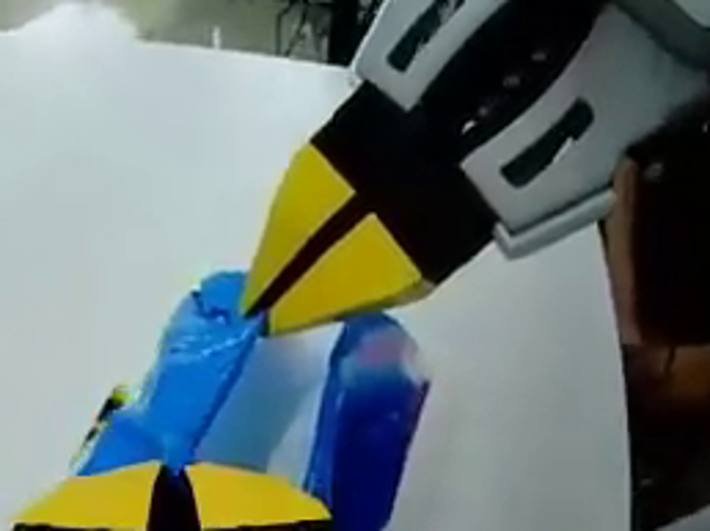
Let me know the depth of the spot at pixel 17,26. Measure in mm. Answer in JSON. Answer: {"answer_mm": 2320}
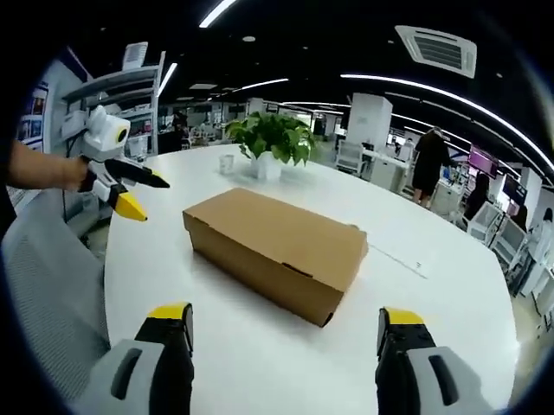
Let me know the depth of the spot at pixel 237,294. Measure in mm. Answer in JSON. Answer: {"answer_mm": 270}
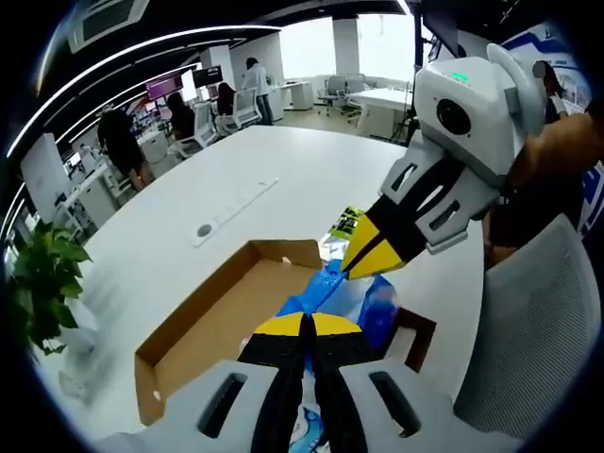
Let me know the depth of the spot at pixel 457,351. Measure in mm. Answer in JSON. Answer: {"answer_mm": 197}
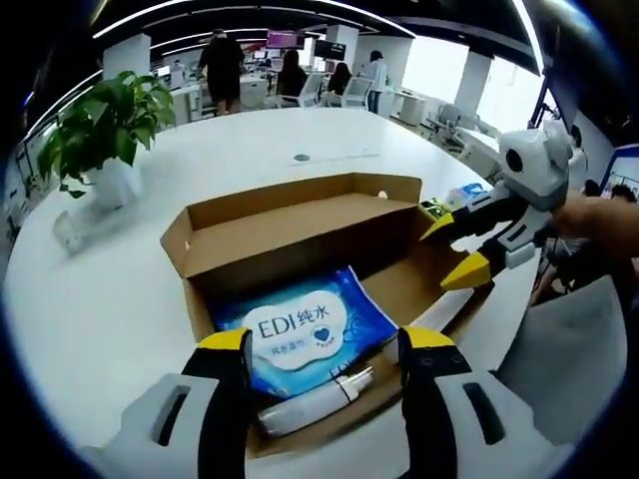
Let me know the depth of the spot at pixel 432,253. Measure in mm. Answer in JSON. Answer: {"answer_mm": 270}
